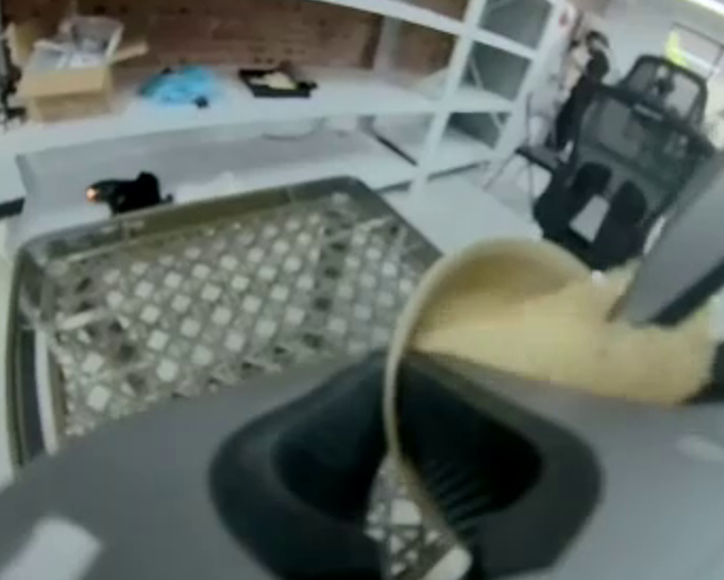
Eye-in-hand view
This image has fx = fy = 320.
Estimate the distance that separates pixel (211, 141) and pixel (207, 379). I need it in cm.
143.0cm
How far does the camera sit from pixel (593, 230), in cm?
94.3cm
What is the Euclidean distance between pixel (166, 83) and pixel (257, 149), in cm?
68.5cm
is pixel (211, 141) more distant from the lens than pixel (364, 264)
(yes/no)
yes
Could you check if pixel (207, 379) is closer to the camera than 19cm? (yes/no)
no
